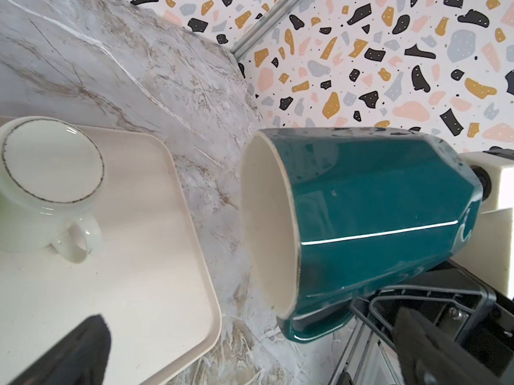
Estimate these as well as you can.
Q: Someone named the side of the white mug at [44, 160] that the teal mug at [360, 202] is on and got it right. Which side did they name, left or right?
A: right
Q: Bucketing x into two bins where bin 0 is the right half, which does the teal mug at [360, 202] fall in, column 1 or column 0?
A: column 0
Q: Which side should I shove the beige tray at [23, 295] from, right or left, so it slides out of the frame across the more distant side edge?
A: left
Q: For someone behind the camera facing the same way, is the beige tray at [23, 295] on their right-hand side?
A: no
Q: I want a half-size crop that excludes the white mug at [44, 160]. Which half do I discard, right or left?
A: left
